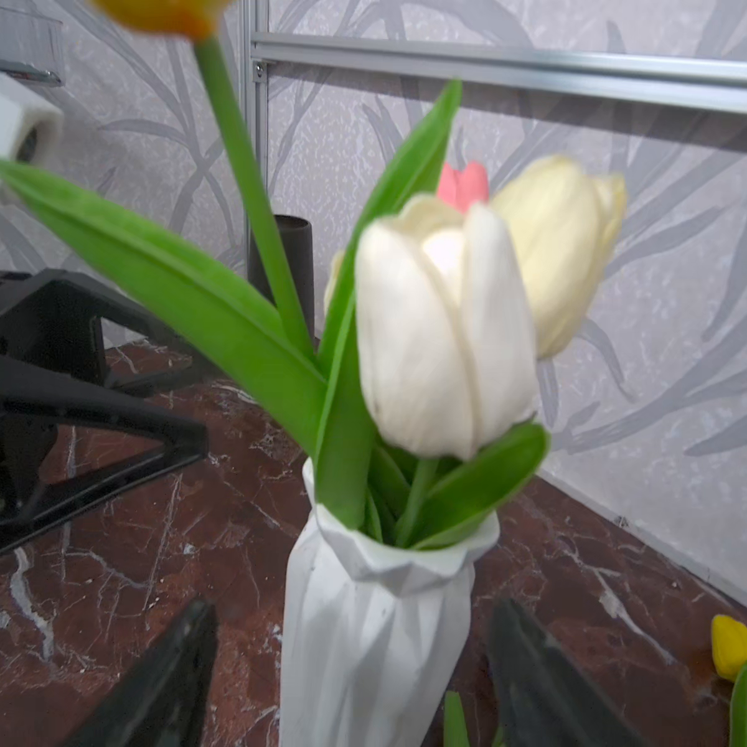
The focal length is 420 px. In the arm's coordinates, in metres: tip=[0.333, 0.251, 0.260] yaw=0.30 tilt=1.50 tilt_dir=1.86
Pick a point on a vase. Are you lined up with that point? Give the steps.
Vase: pixel (377, 602)
Where the gripper would land if it went straight down: below the picture
Error right in the picture ~ 0.014 m
Error up in the picture ~ 0.026 m
Picture right, in the arm's axes = (cos(yaw), sin(yaw)) = (cos(0.30), sin(0.30)) = (0.955, 0.296)
Picture up, in the arm's axes = (-sin(yaw), cos(yaw)) = (-0.296, 0.955)
Move = error right * picture right + error up * picture up = 0.014 * (0.955, 0.296) + 0.026 * (-0.296, 0.955) = (0.006, 0.029) m
New position = tip + move = (0.333, 0.251) + (0.006, 0.029) = (0.339, 0.280) m
Length of the move = sqrt(0.006**2 + 0.029**2) = 0.030 m
Lined up (within 0.02 m)? 0.030 >= 0.02, so no
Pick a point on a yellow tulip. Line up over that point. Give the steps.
Yellow tulip: pixel (734, 647)
Where the gripper would land if it went straight down: below the picture
Error right in the picture ~ 0.342 m
Error up in the picture ~ 0.127 m
Picture right, in the arm's axes = (cos(yaw), sin(yaw)) = (cos(0.30), sin(0.30)) = (0.955, 0.296)
Picture up, in the arm's axes = (-sin(yaw), cos(yaw)) = (-0.296, 0.955)
Move = error right * picture right + error up * picture up = 0.342 * (0.955, 0.296) + 0.127 * (-0.296, 0.955) = (0.289, 0.223) m
New position = tip + move = (0.333, 0.251) + (0.289, 0.223) = (0.622, 0.474) m
Length of the move = sqrt(0.289**2 + 0.223**2) = 0.365 m
Lined up already (within 0.02 m)? 0.365 >= 0.02, so no
